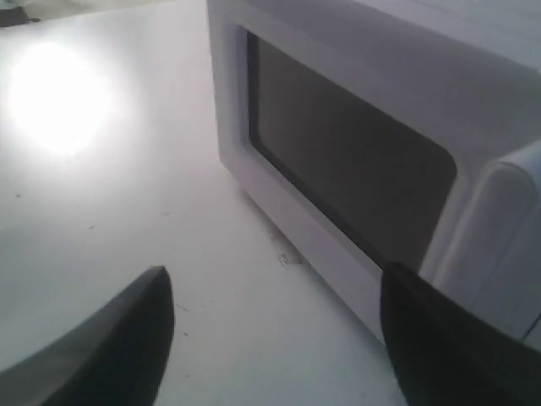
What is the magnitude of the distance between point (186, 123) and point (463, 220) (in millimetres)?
385

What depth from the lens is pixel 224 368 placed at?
0.273 m

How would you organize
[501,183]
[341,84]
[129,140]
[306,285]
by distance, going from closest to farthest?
[501,183] < [341,84] < [306,285] < [129,140]

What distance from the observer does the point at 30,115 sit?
1.619ft

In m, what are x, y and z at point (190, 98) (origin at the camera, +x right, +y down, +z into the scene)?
(-0.102, -0.113, 0.541)

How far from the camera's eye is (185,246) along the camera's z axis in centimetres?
34.9

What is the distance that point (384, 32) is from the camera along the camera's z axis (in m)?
0.197

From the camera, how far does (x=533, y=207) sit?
0.133 m

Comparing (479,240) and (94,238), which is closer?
(479,240)

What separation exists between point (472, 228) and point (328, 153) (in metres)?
0.131

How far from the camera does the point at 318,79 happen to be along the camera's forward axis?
26.1 cm

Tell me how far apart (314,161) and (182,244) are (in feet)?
0.448

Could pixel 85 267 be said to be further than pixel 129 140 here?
No

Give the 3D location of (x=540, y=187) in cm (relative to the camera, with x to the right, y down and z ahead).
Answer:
(8.4, 0.1, 13.0)

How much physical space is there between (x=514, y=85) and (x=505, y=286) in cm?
7.3

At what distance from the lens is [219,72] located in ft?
1.234

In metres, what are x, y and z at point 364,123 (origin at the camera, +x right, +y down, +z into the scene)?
(0.053, -0.035, 0.233)

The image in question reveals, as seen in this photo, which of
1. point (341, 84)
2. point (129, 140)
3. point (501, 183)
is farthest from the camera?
point (129, 140)

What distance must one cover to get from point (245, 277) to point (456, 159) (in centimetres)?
19.6

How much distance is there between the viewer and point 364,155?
24.3 cm

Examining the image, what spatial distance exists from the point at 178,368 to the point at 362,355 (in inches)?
4.79

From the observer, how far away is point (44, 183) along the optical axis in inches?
15.84
